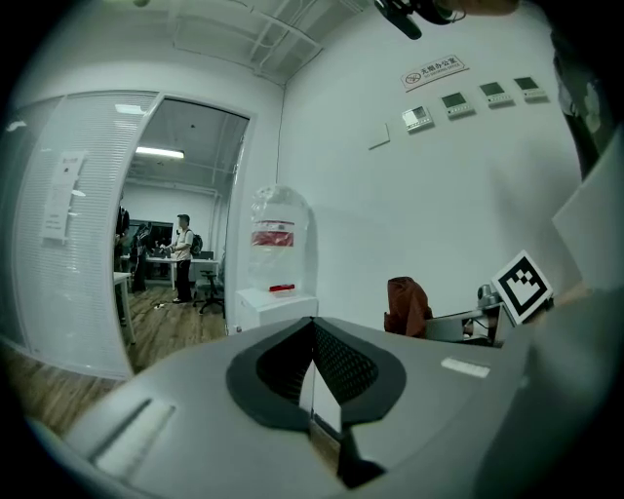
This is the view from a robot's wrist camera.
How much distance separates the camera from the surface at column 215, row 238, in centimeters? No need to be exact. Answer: 380
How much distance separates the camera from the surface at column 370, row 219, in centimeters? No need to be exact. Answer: 47
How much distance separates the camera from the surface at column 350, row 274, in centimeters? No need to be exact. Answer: 52
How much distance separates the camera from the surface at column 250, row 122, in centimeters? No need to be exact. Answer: 111
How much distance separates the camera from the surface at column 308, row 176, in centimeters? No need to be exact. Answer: 75
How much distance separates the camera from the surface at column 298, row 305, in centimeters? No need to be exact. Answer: 57
